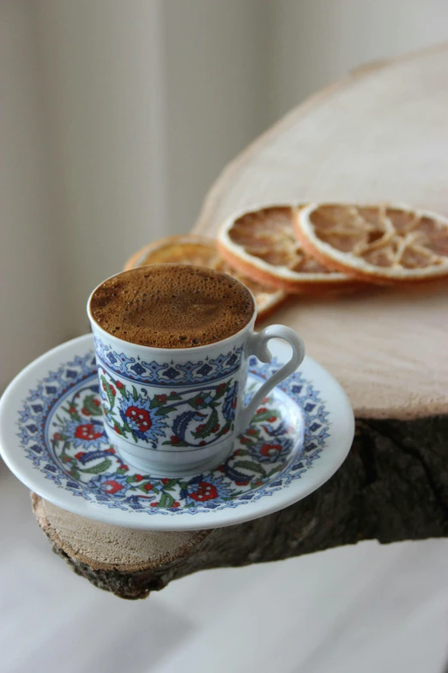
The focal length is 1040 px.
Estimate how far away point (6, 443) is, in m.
0.359
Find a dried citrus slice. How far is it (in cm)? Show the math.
Pixel: (202, 258)
Edge pixels: (149, 244), (285, 297)
Size in pixels = sqrt((285 - 149)**2 + (297 - 244)**2) = 146 px
Actual size ~ 7.1 cm
Depth = focal length * actual size / size in pixels = 1040 * 7.1 / 146 = 50.6 cm
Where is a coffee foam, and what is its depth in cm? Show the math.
Pixel: (172, 305)
Edge pixels: (90, 305), (253, 305)
Size in pixels = 253 - 90 = 163 px
Actual size ~ 5.7 cm
Depth = focal length * actual size / size in pixels = 1040 * 5.7 / 163 = 36.4 cm
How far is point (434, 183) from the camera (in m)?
0.582
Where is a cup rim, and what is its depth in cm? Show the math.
Pixel: (171, 349)
Edge pixels: (88, 318), (253, 323)
Size in pixels = sqrt((253 - 88)**2 + (323 - 318)**2) = 165 px
Actual size ~ 5.5 cm
Depth = focal length * actual size / size in pixels = 1040 * 5.5 / 165 = 34.7 cm
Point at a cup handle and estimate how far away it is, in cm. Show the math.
Pixel: (267, 356)
Edge pixels: (239, 431), (286, 327)
Size in pixels = sqrt((286 - 239)**2 + (431 - 327)**2) = 114 px
Actual size ~ 4.1 cm
Depth = focal length * actual size / size in pixels = 1040 * 4.1 / 114 = 37.4 cm
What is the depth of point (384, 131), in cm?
64.0
